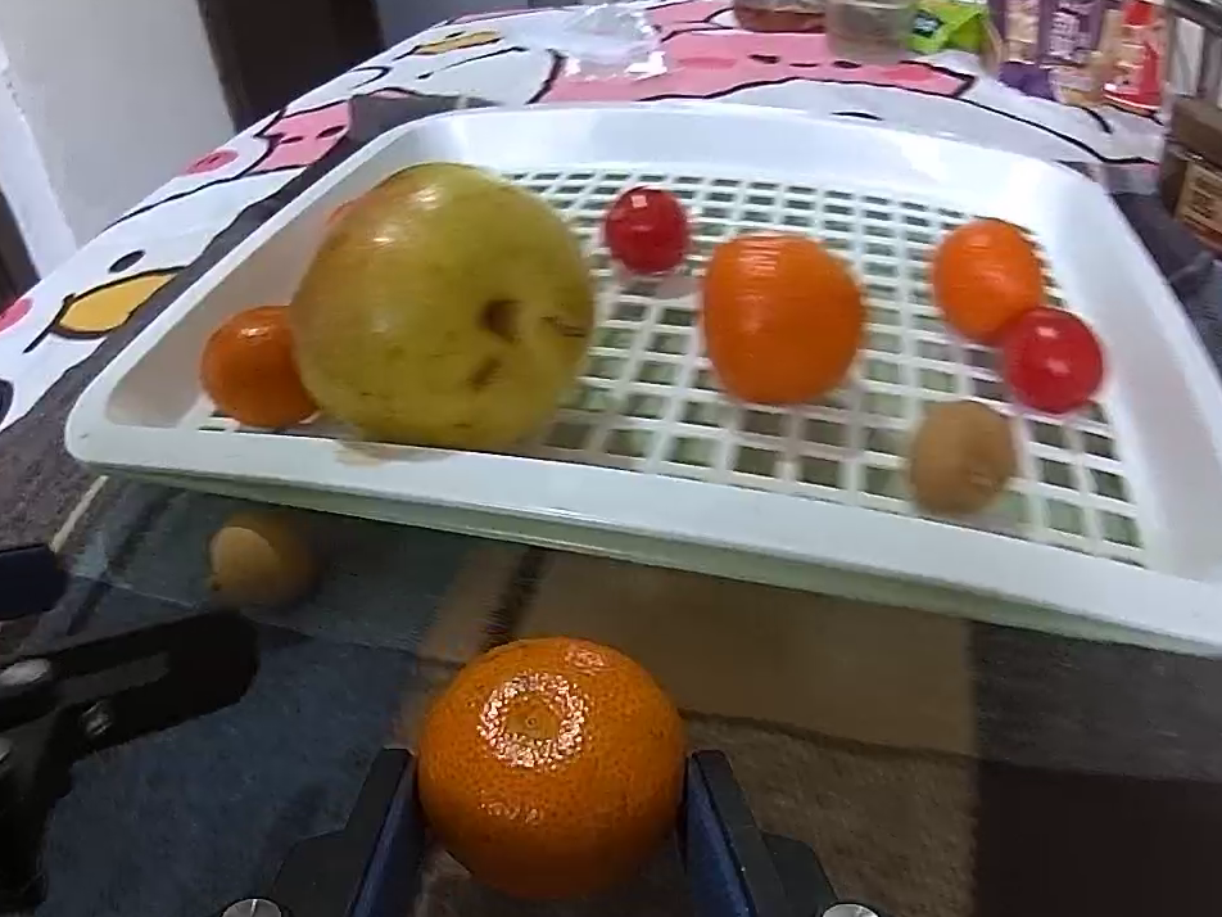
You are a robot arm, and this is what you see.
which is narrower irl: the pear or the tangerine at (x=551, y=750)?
tangerine
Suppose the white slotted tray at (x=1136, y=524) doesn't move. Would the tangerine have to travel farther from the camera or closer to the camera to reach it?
farther
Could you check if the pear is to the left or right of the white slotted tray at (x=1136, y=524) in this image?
left
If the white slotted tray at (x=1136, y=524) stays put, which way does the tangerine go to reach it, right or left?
right
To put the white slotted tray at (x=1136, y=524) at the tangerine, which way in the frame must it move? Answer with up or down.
down
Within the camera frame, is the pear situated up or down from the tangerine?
up
